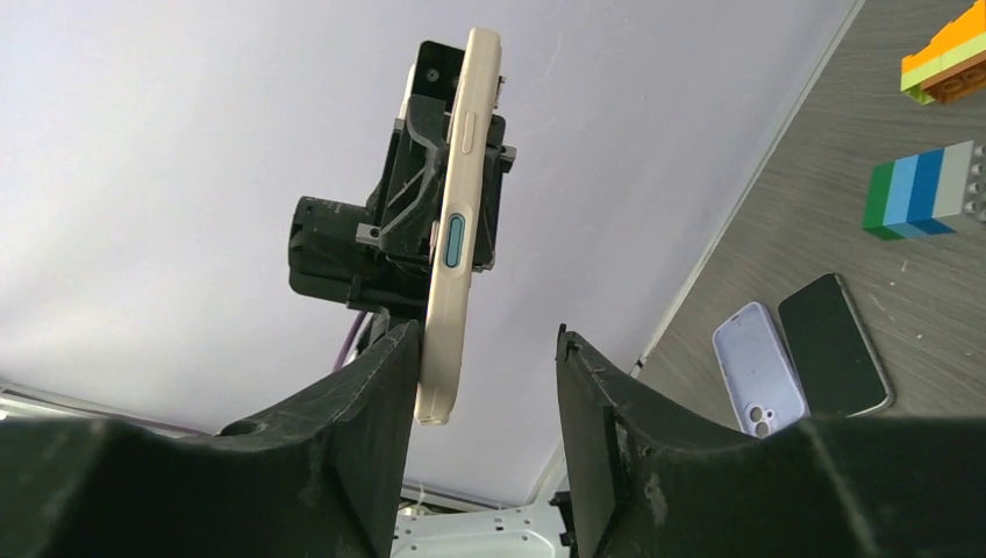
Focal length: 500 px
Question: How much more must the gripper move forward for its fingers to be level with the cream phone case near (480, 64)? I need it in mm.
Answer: approximately 96 millimeters

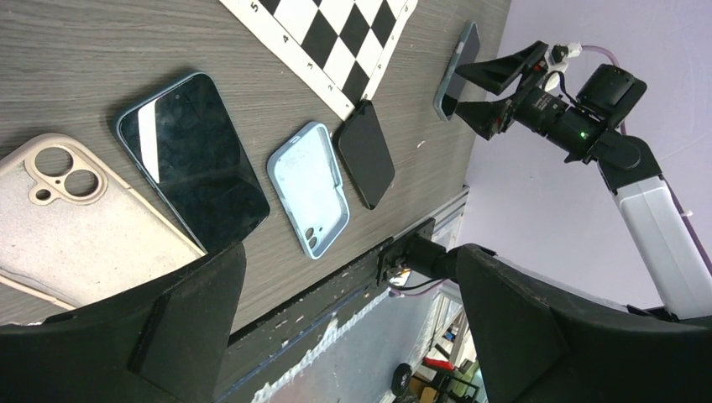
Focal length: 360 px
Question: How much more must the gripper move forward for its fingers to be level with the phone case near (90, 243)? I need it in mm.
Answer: approximately 41 millimeters

